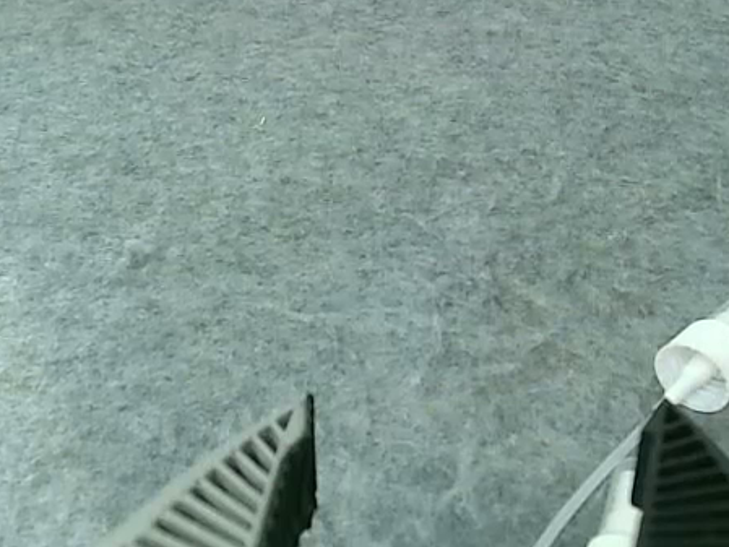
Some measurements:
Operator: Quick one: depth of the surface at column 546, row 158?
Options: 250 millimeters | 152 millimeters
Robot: 250 millimeters
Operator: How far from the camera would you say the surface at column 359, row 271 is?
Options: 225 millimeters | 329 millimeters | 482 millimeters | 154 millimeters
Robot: 225 millimeters
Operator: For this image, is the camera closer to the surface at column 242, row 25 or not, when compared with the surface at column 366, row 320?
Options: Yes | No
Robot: No
